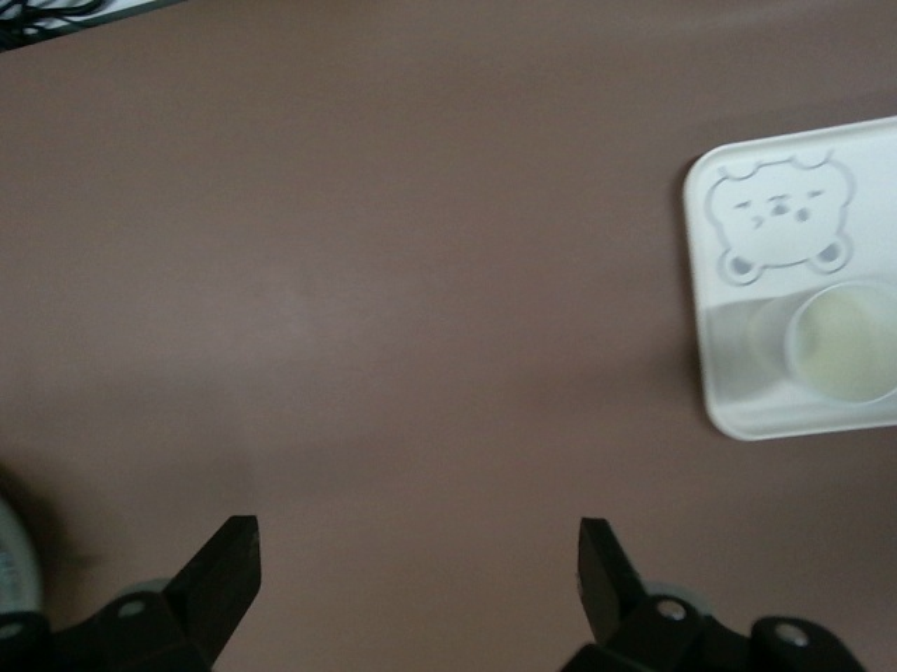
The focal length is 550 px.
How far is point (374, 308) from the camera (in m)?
0.445
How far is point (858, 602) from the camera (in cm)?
42.3
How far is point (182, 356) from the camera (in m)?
0.468
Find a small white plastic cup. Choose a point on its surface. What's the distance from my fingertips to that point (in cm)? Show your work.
Where the fingertips would meet: at (418, 547), depth ~ 16.4 cm
Small white plastic cup: at (830, 339), depth ~ 40.5 cm
Forward = object depth - fingertip depth = 40.5 - 16.4 = 24.1 cm
Right of the fingertips ~ 29.4 cm
Down from the fingertips ~ -6.4 cm
Distance = sqrt(forward**2 + right**2 + down**2) = sqrt(24.1**2 + 29.4**2 + (-6.4)**2) = 38.6 cm
